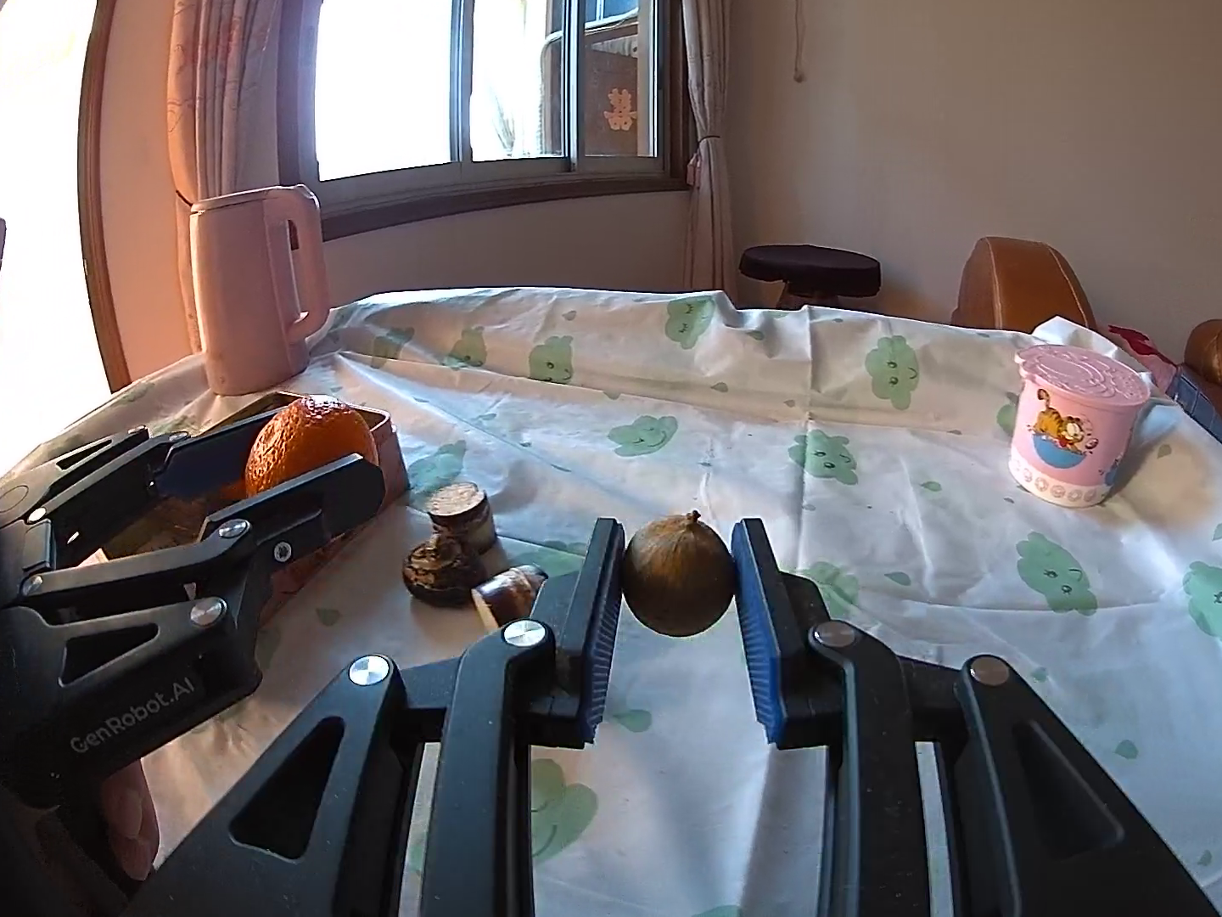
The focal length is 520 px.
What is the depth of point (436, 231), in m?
1.335
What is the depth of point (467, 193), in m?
1.385
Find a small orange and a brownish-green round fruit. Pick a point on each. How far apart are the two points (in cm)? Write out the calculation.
Small orange: pixel (306, 435), depth ~ 11.5 cm
Brownish-green round fruit: pixel (678, 577), depth ~ 10.3 cm
Offset across the image ~ 10.3 cm
Depth offset = 11.5 - 10.3 = 1.2 cm
Straight-line distance = sqrt(offset across the image**2 + depth offset**2) = sqrt(10.3**2 + 1.2**2) = 10.4 cm
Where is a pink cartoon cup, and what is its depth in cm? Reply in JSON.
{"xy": [1079, 405], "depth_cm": 24.2}
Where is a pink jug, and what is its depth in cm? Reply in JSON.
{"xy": [259, 282], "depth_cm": 40.8}
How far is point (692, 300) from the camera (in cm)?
45.7
